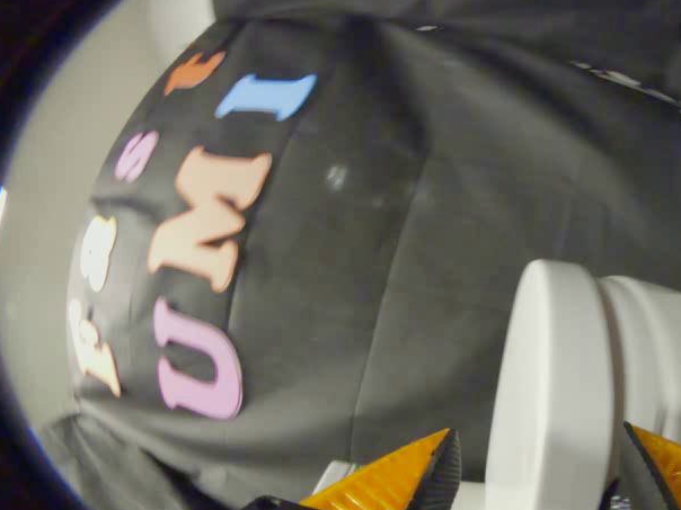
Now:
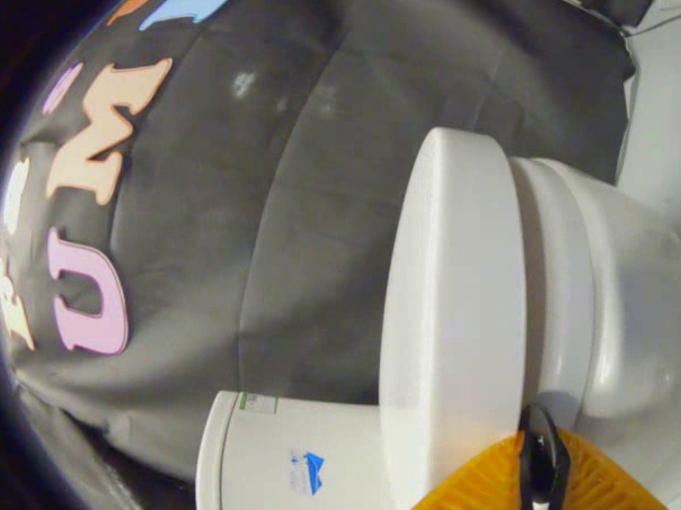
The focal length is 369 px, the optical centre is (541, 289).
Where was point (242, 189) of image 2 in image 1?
[355, 291]
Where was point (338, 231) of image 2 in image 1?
[450, 331]
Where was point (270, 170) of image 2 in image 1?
[380, 275]
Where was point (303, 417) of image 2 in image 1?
hidden
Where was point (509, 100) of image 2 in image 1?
[593, 200]
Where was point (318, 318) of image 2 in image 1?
[432, 408]
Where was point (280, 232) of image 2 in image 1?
[394, 331]
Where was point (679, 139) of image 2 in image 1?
out of view
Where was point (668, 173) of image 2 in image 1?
out of view
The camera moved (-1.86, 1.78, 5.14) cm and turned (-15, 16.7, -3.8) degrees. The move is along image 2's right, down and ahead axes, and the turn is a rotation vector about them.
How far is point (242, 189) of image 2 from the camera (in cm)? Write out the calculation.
Same point in image 1: (355, 291)
Lens distortion: too large to triangulate
Depth ~ 49.6 cm
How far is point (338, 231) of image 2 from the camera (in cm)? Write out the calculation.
Same point in image 1: (450, 331)
Lens distortion: too large to triangulate
Depth ~ 61.5 cm
